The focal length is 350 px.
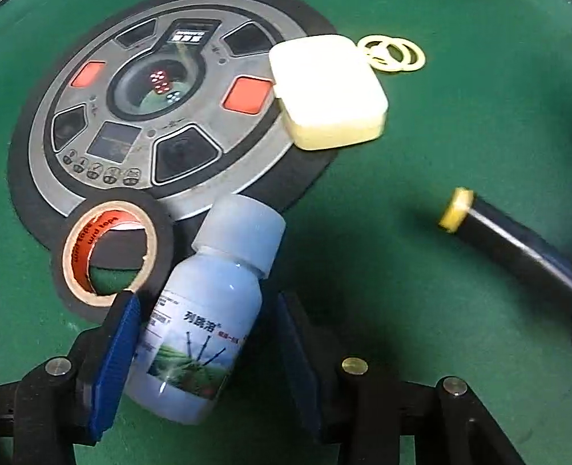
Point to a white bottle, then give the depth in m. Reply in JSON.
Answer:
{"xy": [208, 318], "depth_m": 0.102}

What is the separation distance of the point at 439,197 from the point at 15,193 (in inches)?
9.13

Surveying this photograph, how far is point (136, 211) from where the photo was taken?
13.7 cm

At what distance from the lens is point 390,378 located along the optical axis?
0.080 metres

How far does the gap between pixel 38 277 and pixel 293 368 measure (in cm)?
13.7

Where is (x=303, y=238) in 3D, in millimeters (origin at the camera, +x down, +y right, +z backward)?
(3, 7, -145)

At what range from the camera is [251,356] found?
12.9cm

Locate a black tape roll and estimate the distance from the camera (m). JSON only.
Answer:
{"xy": [114, 255], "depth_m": 0.141}

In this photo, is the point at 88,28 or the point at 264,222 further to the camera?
the point at 88,28

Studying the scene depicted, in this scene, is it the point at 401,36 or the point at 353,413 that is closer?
the point at 353,413

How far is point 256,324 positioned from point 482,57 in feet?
0.663

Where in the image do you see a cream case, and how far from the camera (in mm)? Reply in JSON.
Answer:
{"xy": [329, 97], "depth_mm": 144}

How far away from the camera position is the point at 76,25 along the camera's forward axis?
0.231 metres

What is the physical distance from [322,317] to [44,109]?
0.222 m

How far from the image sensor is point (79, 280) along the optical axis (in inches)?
5.12

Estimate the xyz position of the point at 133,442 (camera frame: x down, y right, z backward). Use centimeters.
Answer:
(8.8, -5.6, -11.6)

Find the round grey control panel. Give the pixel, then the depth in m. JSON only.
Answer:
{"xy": [160, 117], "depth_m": 0.174}

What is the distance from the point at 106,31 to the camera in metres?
0.217

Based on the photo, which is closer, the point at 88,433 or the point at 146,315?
the point at 88,433

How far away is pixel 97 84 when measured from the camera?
0.192 m

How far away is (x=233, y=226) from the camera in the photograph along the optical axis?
11.6cm
